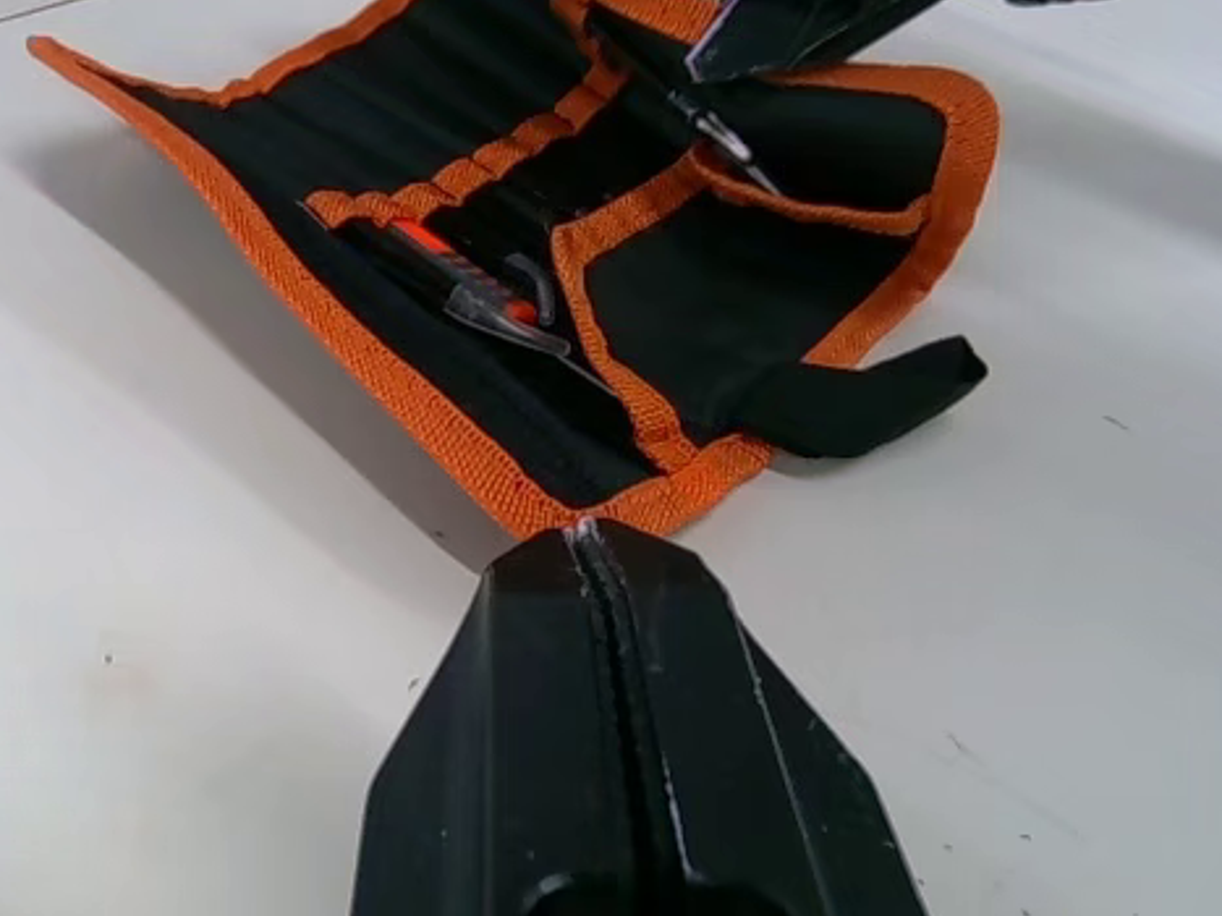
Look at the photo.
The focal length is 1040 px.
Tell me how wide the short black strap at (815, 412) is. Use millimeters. 16 millimeters
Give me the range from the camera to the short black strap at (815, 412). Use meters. 0.196 meters
